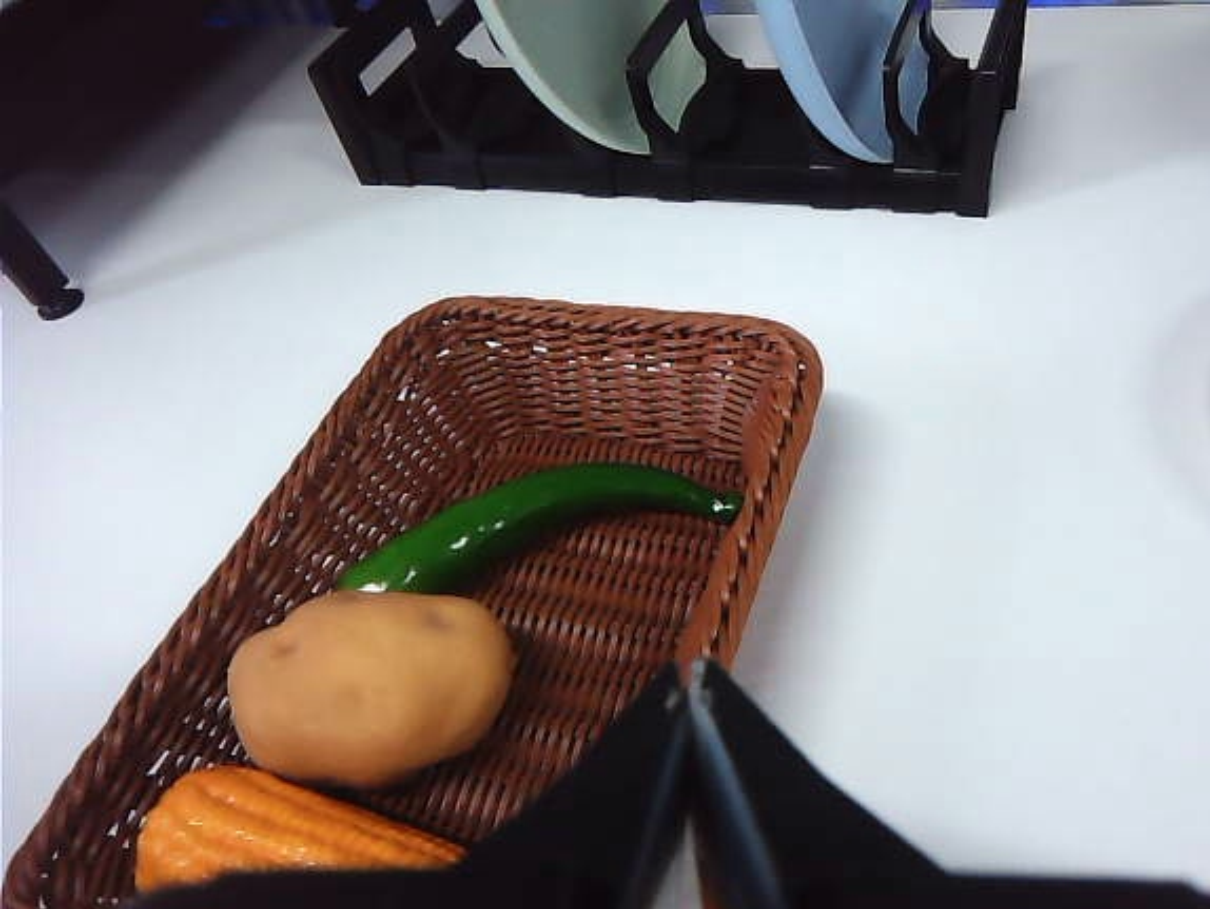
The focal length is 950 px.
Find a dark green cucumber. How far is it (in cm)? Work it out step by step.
Position in the image: (528, 524)
Edge pixels: (345, 572), (691, 481)
Size in the image = sqrt((691 - 345)^2 + (572 - 481)^2) = 358 px
Real size ≈ 13.8 cm
Depth = focal length * real size / size in the image = 950 * 13.8 / 358 = 36.6 cm
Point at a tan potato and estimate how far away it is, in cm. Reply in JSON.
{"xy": [369, 686], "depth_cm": 29.9}
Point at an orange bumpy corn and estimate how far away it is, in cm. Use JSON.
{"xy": [275, 825], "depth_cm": 29.1}
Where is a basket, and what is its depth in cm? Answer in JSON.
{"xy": [719, 370], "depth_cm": 39.6}
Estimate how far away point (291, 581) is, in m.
0.367
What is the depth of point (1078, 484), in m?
0.395
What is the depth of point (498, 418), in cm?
44.7
